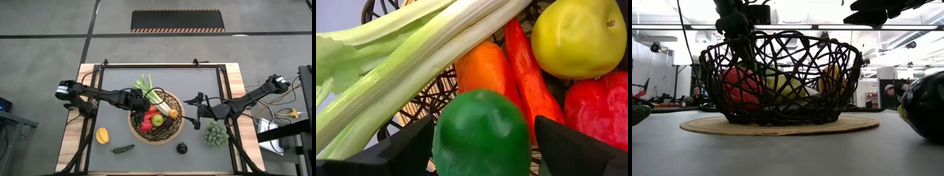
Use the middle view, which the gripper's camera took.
1. In the tool frame, where vertically is the carrot at (x=483, y=67) compared with the gripper's line of pointing? Roughly is fine.
up: 0.02 meters
2. How far in the gripper's pointing direction does the carrot at (x=483, y=67) lie beyond the fingertips? Roughly is fine.
roughly 0.06 meters
3. Determine whether the green lime at (x=480, y=140) is within 0.03 meters of the end-effector fingertips.
yes
